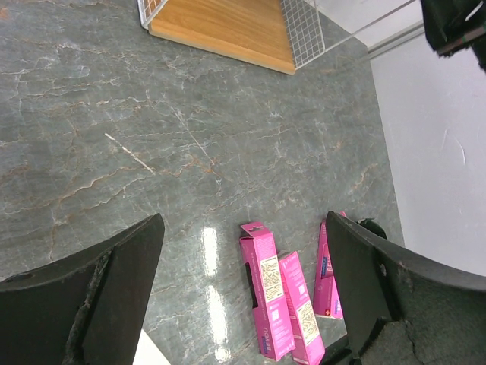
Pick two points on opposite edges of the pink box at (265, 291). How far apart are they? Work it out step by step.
Real size ≈ 4.2 cm
Endpoints: (252, 294), (282, 288)
Apparent size = sqrt((282 - 252)^2 + (294 - 288)^2) = 31 px
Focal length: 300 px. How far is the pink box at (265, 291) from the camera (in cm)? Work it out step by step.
Distance from the camera = focal length * real size / apparent size = 300 * 4.2 / 31 = 40.6 cm
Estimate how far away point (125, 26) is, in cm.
35.3
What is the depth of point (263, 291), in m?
0.383
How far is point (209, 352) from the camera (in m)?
0.350
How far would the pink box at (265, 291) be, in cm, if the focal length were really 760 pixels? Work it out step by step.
Distance from the camera = focal length * real size / apparent size = 760 * 4.2 / 31 = 103.0 cm
